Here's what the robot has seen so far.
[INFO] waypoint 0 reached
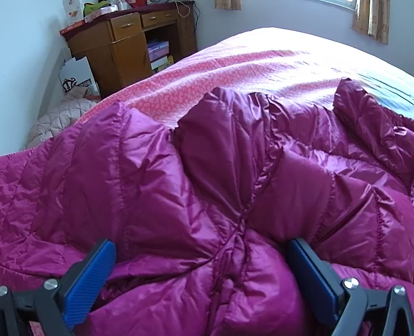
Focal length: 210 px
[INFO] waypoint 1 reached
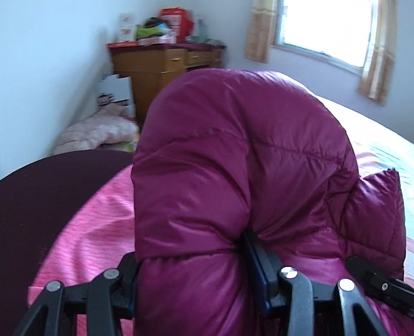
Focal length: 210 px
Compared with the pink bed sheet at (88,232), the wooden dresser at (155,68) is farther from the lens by 106 cm.
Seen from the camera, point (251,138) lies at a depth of 12 cm.
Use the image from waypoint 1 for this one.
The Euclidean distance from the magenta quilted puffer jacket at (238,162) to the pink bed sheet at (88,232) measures 18 cm.
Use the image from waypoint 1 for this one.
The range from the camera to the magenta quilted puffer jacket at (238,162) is 11 cm.
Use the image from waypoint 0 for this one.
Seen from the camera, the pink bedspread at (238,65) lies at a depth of 30 cm.
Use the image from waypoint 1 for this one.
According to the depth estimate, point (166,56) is 121 cm from the camera.
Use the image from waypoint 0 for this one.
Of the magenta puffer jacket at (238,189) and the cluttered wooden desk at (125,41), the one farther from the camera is the cluttered wooden desk.
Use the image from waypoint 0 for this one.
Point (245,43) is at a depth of 50 cm.
